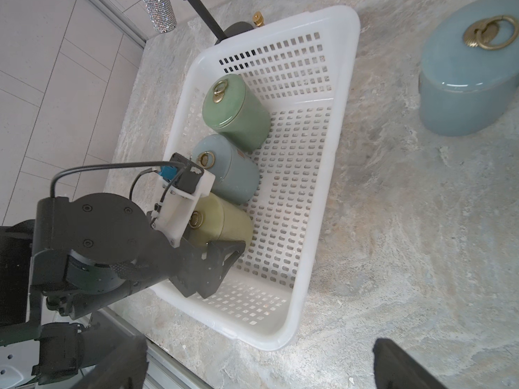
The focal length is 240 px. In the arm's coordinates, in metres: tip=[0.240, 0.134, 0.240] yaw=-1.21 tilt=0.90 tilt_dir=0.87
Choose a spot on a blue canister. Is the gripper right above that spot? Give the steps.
Blue canister: pixel (483, 47)
Going straight down, the gripper lands at: (361, 307)
Gap right in the picture ≈ 0.129 m
Gap up in the picture ≈ 0.196 m
Picture right, in the arm's axes = (cos(yaw), sin(yaw)) = (cos(-1.21), sin(-1.21)) = (0.353, -0.936)
Picture up, in the arm's axes = (-sin(yaw), cos(yaw)) = (0.936, 0.353)
Move = gap right * picture right + gap up * picture up = 0.129 * (0.353, -0.936) + 0.196 * (0.936, 0.353) = (0.229, -0.052) m
New position = tip + move = (0.240, 0.134) + (0.229, -0.052) = (0.469, 0.082) m
Length of the move = sqrt(0.229^2 + (-0.052)^2) = 0.235 m
Lined up (within 0.02 m)? 0.235 >= 0.02, so no
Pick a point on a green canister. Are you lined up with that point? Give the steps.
Green canister: pixel (237, 116)
Going straight down, the gripper lands at: (361, 307)
Gap right in the picture ≈ -0.125 m
Gap up in the picture ≈ 0.236 m
Picture right, in the arm's axes = (cos(yaw), sin(yaw)) = (cos(-1.21), sin(-1.21)) = (0.353, -0.936)
Picture up, in the arm's axes = (-sin(yaw), cos(yaw)) = (0.936, 0.353)
Move = gap right * picture right + gap up * picture up = -0.125 * (0.353, -0.936) + 0.236 * (0.936, 0.353) = (0.177, 0.200) m
New position = tip + move = (0.240, 0.134) + (0.177, 0.200) = (0.417, 0.334) m
Length of the move = sqrt(0.177^2 + 0.200^2) = 0.267 m
Lined up (within 0.02 m)? 0.267 >= 0.02, so no
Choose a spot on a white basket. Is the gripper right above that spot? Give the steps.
White basket: pixel (293, 58)
Going straight down, the gripper lands at: (361, 307)
Gap right in the picture ≈ -0.042 m
Gap up in the picture ≈ 0.299 m
Picture right, in the arm's axes = (cos(yaw), sin(yaw)) = (cos(-1.21), sin(-1.21)) = (0.353, -0.936)
Picture up, in the arm's axes = (-sin(yaw), cos(yaw)) = (0.936, 0.353)
Move = gap right * picture right + gap up * picture up = -0.042 * (0.353, -0.936) + 0.299 * (0.936, 0.353) = (0.265, 0.145) m
New position = tip + move = (0.240, 0.134) + (0.265, 0.145) = (0.505, 0.279) m
Length of the move = sqrt(0.265^2 + 0.145^2) = 0.302 m
Lined up (within 0.02 m)? 0.302 >= 0.02, so no
